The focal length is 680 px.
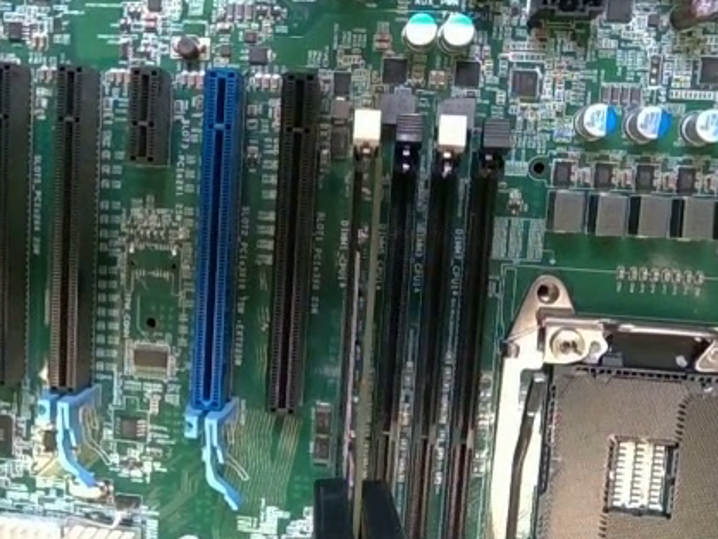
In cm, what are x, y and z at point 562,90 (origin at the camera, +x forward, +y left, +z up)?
(17.8, -5.2, 4.6)

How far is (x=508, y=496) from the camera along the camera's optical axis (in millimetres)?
190

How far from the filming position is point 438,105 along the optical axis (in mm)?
174

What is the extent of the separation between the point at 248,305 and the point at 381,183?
1.96 inches

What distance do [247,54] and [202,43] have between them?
1.3cm

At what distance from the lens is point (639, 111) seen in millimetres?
173

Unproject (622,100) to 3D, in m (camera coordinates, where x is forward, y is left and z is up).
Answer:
(0.178, -0.067, 0.043)

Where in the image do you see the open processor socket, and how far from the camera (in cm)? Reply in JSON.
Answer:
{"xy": [644, 472], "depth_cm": 18.9}

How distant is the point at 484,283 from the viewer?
0.182m

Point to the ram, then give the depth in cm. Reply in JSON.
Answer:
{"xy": [364, 341], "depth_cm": 18.6}

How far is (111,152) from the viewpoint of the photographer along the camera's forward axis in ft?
0.603

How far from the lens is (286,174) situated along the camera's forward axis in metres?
0.175

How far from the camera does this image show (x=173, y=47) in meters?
0.179

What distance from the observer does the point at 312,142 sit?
0.175 metres

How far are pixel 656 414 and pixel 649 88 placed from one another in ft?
0.278

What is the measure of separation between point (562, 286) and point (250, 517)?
0.355 ft
